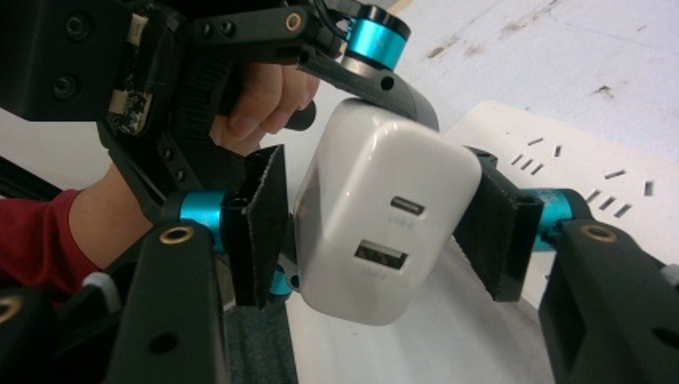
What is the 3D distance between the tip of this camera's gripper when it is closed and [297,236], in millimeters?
28

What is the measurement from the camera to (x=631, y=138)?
0.191 m

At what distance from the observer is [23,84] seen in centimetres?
11.7

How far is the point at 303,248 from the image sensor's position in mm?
115

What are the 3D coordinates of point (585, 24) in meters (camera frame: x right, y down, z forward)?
(0.186, -0.126, 0.261)

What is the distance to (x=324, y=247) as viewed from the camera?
0.104 meters

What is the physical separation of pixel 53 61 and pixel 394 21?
116mm

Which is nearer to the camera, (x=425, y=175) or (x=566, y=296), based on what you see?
(x=566, y=296)

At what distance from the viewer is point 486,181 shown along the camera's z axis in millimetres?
90

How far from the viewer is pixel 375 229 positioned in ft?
0.337

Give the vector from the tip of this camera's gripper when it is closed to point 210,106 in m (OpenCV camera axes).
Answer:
(-0.063, -0.043, 0.035)

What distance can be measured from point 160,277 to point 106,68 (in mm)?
110

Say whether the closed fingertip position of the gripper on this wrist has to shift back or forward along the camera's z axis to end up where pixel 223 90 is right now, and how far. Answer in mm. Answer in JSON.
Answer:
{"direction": "forward", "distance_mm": 37}

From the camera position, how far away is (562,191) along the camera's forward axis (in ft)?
0.281

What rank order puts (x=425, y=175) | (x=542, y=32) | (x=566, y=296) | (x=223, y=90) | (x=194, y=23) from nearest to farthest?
1. (x=566, y=296)
2. (x=425, y=175)
3. (x=194, y=23)
4. (x=223, y=90)
5. (x=542, y=32)

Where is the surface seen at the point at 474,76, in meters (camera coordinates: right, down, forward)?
(0.116, -0.099, 0.296)

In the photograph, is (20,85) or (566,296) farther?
(20,85)

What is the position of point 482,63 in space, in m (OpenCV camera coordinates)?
(0.124, -0.111, 0.299)

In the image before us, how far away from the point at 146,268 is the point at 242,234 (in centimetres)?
2.1

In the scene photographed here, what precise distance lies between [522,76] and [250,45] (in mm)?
229

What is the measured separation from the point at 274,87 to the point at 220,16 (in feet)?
0.166

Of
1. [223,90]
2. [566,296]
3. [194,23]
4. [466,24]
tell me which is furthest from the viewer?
[466,24]

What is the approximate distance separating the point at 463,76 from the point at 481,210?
0.247 m

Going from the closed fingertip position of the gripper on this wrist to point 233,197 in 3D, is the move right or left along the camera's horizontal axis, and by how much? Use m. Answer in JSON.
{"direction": "left", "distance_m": 0.034}

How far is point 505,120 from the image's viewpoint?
0.208 m

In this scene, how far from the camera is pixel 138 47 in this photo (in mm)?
130

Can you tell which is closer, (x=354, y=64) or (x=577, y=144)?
(x=354, y=64)
